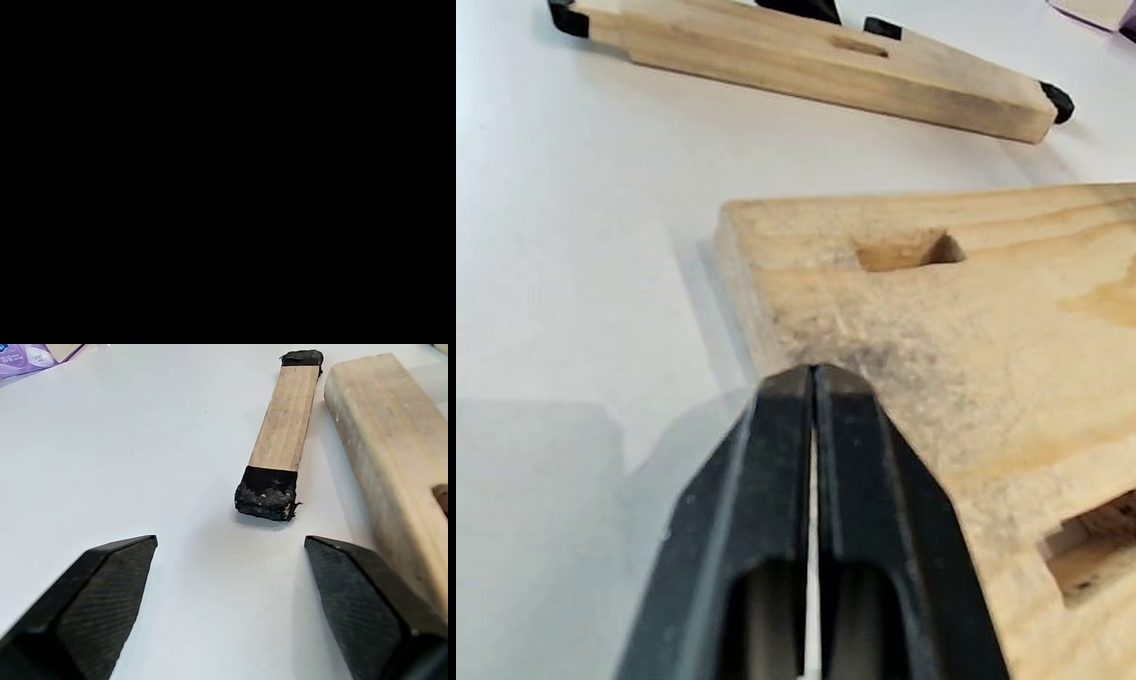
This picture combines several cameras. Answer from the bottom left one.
Query: Distance from camera: which is greater, point <269, 577> or point <88, 556>?
(1) point <269, 577> (2) point <88, 556>
Result: 1
Query: Roughly how far is the crossbar at <284, 421> from point <88, 556> in the actual scene?
(1) 20.5 cm (2) 11.9 cm
Result: 2
Query: How much distance separates the camera from the crossbar at <284, 421>?
(1) 3.6 cm (2) 22.9 cm (3) 12.4 cm (4) 6.7 cm
Result: 3
Query: Along the viewing direction, how far away is point <319, 440>?
(1) 7.6 cm (2) 12.6 cm (3) 4.6 cm
Result: 2
Query: Depth of point <257, 489> from the viewer?
(1) 6.9 cm (2) 15.7 cm (3) 10.4 cm (4) 4.6 cm
Result: 3
